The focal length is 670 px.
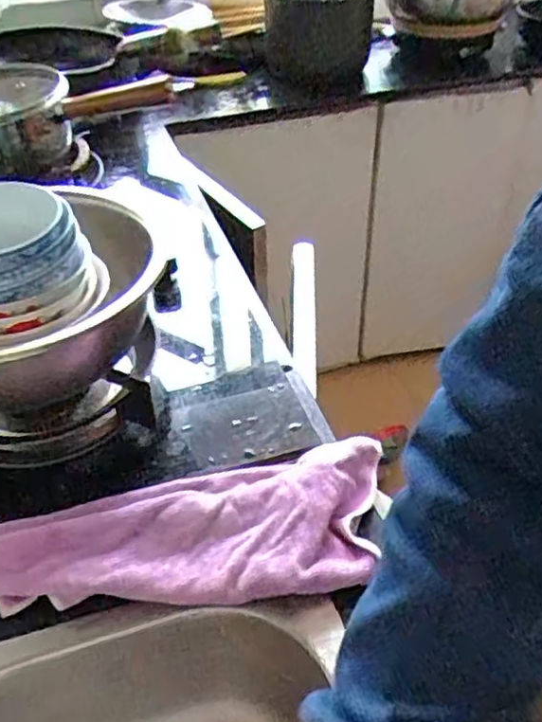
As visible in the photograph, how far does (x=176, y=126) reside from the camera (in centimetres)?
129.6

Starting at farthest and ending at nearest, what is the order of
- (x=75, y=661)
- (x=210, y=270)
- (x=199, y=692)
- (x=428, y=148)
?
(x=210, y=270) → (x=428, y=148) → (x=199, y=692) → (x=75, y=661)

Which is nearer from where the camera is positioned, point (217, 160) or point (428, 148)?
point (217, 160)

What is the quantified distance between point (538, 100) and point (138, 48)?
874mm

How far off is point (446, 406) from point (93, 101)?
685mm

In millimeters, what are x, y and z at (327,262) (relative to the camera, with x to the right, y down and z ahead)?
(138, -240, 1652)

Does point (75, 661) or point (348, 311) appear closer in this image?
point (75, 661)

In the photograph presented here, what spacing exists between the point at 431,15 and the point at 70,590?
54.07 inches

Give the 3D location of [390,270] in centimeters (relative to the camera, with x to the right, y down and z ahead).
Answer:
(29.0, -21.9, 163.4)

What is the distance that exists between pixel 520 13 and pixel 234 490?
1.380 m

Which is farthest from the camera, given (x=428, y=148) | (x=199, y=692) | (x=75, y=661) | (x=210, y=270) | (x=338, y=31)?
(x=210, y=270)

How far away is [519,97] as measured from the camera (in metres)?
1.460

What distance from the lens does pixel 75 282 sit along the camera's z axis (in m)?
0.560

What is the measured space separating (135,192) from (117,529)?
930 millimetres

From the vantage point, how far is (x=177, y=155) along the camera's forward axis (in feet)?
4.251

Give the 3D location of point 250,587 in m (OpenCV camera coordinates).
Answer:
(-0.015, 0.171, 0.504)

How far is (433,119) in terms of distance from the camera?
4.773 feet

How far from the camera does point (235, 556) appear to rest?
522 millimetres

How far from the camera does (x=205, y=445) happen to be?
24.85 inches

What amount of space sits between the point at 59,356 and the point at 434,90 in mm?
1216

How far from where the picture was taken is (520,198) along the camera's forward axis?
1601 millimetres

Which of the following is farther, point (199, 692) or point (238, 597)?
point (199, 692)

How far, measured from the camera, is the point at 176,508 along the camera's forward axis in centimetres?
55.4
